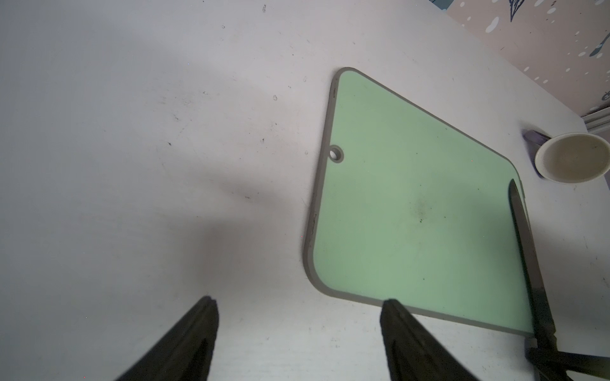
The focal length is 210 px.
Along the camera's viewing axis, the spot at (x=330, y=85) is 24.0 centimetres out.
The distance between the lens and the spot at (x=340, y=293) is 17.2 centimetres.
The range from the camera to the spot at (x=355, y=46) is 27.9 centimetres.
